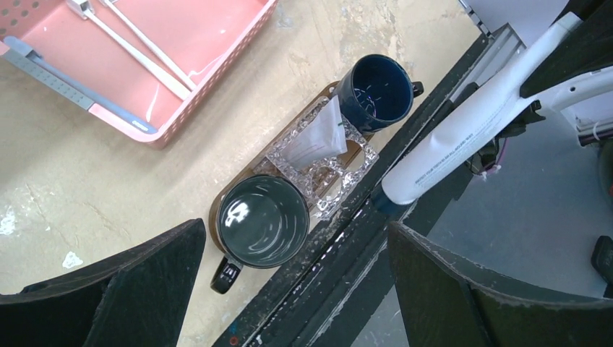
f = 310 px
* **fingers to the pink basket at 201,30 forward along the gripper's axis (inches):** 13.8
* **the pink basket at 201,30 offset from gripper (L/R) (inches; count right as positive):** -5.6
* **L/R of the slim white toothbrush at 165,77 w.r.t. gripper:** left
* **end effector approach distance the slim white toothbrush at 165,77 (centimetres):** 27.3
